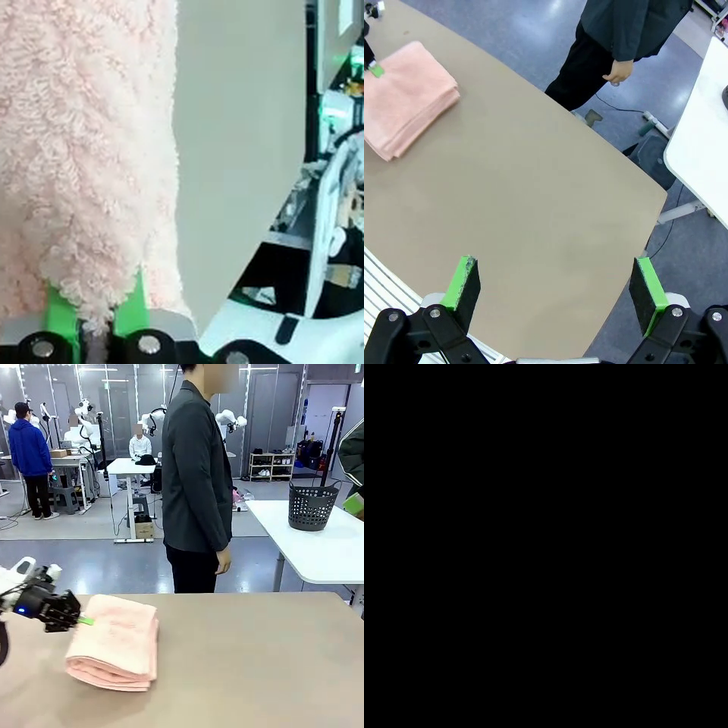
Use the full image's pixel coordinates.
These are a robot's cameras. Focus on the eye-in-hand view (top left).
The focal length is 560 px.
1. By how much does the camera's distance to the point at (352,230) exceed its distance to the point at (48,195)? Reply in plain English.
From the viewpoint, the point at (352,230) is farther than the point at (48,195) by approximately 2582 mm.
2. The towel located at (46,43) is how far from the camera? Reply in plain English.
Judging by eye, the towel located at (46,43) is 113 mm from the camera.
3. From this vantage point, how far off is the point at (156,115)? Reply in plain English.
The depth at the point at (156,115) is 131 mm.
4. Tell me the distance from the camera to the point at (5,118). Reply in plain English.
In this image, the depth of the point at (5,118) is roughly 116 mm.
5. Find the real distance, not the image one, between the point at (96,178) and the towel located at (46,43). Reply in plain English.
Between the point at (96,178) and the towel located at (46,43), the distance is 31 mm.
